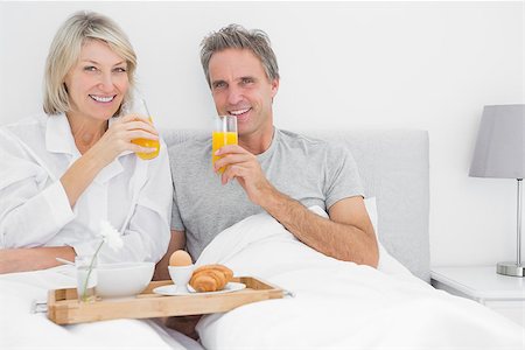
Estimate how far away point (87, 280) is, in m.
1.289
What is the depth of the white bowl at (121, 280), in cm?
133.3
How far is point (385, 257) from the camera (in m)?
2.174
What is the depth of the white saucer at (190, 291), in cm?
141.3
